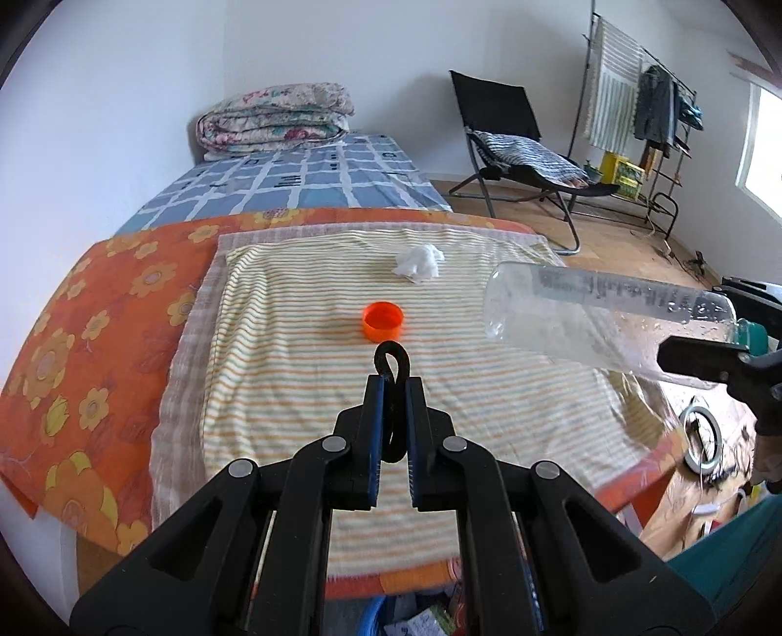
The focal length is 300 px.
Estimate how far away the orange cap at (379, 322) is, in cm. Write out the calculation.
Physical span: about 4.7 cm
Edge pixels: (361, 322), (403, 322)
Span in pixels = 403 - 361 = 42 px
Distance = focal length * physical span / span in pixels = 300 * 4.7 / 42 = 33.6 cm
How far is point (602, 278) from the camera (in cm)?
13.4
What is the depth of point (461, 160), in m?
1.759
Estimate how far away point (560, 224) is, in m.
1.545
